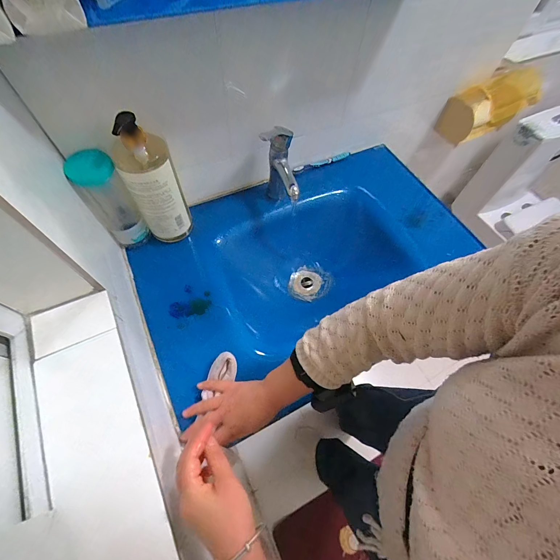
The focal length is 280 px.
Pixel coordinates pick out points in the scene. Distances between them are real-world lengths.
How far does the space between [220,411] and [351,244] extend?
539 millimetres

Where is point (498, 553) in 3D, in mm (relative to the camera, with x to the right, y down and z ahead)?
(140, 176, 179)

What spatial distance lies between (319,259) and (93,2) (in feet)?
2.06

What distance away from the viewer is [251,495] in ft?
3.40

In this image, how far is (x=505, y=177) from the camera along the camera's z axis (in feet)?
3.70

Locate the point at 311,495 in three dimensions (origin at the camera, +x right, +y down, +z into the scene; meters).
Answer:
(0.116, 0.805, 1.041)

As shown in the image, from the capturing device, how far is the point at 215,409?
1.512ft

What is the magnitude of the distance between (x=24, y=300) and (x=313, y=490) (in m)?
1.11

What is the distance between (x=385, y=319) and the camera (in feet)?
1.06

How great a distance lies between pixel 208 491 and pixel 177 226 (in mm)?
484

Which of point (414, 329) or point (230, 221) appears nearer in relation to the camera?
point (414, 329)

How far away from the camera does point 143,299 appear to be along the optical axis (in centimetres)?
58.6

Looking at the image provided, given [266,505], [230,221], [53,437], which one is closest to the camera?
[53,437]

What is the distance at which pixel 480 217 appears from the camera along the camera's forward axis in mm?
1257

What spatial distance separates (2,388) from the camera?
1.054 ft

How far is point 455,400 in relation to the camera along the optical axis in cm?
23.9

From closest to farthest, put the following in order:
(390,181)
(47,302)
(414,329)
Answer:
1. (414,329)
2. (47,302)
3. (390,181)

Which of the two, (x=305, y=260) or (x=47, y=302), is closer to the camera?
(x=47, y=302)

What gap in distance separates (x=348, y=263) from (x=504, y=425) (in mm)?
608

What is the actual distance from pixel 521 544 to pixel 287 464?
1.08m

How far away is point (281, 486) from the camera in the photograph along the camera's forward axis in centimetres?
105.8

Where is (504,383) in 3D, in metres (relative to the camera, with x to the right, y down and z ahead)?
(0.166, 0.077, 0.207)
